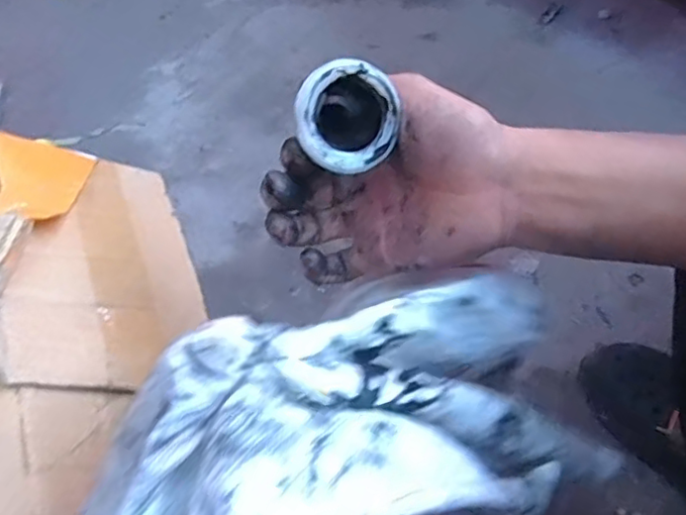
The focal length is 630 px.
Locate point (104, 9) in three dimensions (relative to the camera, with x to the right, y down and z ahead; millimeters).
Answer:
(-467, -491, 1220)

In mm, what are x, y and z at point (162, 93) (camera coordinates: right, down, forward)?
(-311, -287, 1083)

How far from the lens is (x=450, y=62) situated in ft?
3.87

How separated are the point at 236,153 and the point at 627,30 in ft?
2.68

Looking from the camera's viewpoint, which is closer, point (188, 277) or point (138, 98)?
point (188, 277)

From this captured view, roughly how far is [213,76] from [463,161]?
918mm

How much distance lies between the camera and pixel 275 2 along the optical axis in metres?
1.27

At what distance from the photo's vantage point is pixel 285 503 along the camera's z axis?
220mm

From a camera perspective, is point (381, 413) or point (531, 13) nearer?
point (381, 413)

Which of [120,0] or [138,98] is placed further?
[120,0]

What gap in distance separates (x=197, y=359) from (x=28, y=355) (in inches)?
7.62

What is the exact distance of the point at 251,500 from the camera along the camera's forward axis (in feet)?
0.72

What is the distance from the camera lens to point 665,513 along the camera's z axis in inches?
25.31

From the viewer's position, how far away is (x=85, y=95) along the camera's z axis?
42.20 inches

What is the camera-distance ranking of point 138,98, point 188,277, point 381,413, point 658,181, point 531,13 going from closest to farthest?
point 381,413, point 658,181, point 188,277, point 138,98, point 531,13

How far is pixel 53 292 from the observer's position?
1.403ft

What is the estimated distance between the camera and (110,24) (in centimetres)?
119.2

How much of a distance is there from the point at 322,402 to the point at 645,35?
1.21m

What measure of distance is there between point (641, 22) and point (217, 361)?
4.193ft

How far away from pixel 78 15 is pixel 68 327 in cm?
104.3

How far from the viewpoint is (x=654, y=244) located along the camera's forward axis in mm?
308

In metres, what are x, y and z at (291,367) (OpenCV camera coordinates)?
(-0.020, 0.042, 0.252)

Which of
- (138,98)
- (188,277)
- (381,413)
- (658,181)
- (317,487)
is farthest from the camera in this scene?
(138,98)
